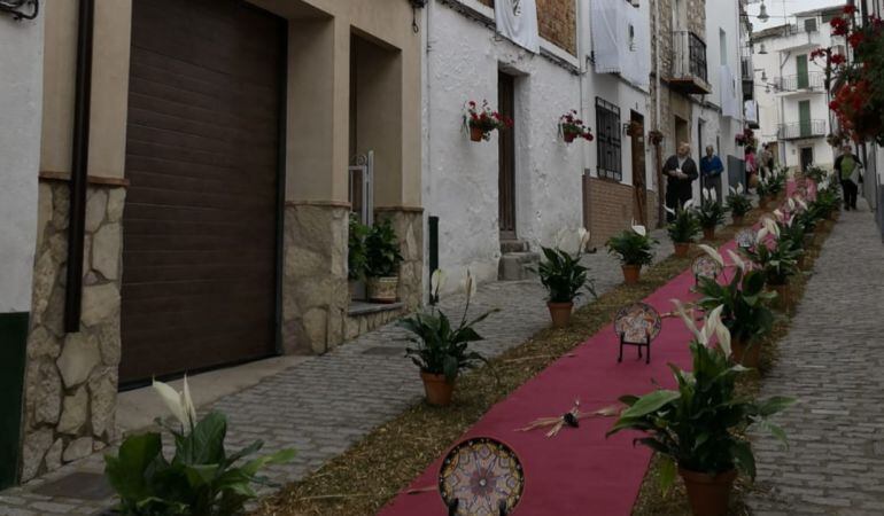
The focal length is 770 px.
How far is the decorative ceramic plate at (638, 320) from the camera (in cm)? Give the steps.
Opposite edges: (614, 323), (661, 323)
Real size ≈ 35.0 cm
Apparent size = 661 - 614 = 47 px
Distance from the camera = focal length · real size / apparent size = 770 · 35.0 / 47 = 573.4 cm
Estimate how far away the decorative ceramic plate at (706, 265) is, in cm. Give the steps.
Opposite edges: (692, 267), (721, 267)
Real size ≈ 25.9 cm
Apparent size = 721 - 692 = 29 px
Distance from the camera = focal length · real size / apparent size = 770 · 25.9 / 29 = 687.7 cm
